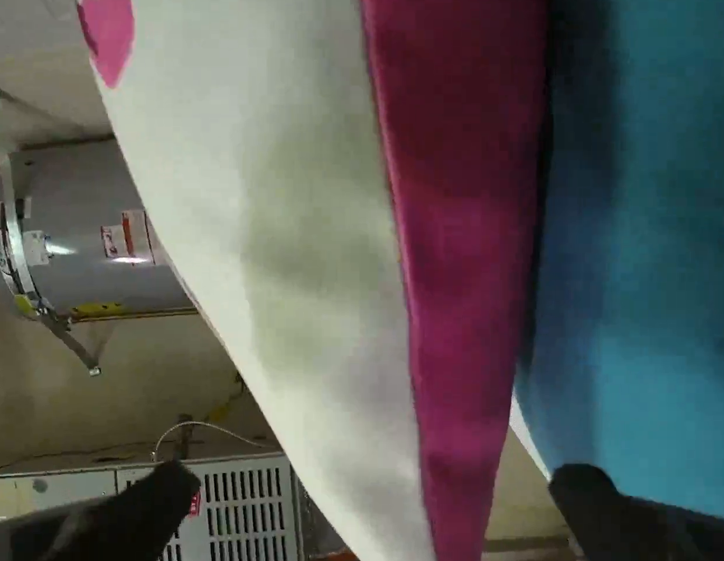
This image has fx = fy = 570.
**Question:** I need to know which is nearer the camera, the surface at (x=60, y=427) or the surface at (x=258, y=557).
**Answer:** the surface at (x=258, y=557)

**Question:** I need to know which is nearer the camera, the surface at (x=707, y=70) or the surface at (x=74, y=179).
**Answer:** the surface at (x=707, y=70)

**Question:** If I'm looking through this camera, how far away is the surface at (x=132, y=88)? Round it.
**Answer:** 15 cm

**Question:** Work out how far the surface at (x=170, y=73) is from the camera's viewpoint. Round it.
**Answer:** 14 cm

